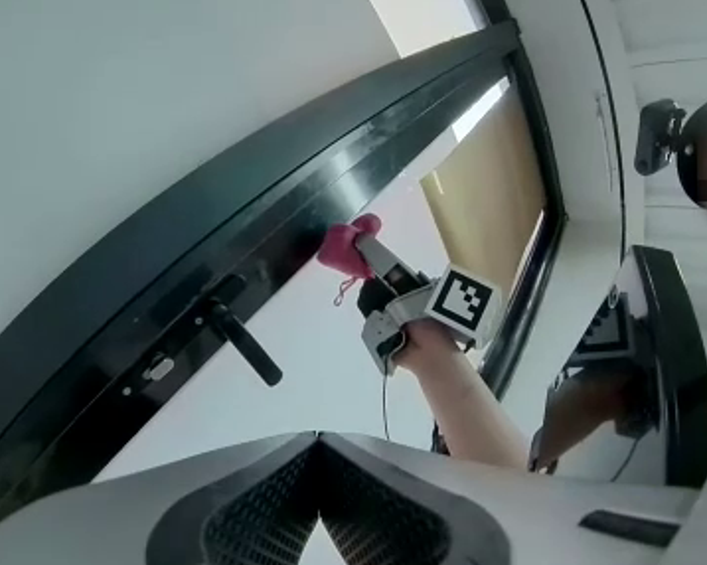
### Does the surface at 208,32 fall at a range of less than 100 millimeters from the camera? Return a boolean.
False

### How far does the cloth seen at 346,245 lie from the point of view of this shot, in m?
Its depth is about 0.385 meters.

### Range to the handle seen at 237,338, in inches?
I'd say 12.2 inches.

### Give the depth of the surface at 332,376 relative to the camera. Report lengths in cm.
Its depth is about 49.2 centimeters.

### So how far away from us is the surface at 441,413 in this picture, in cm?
About 33.3 centimeters from the camera.

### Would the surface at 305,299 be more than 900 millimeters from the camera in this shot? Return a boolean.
False

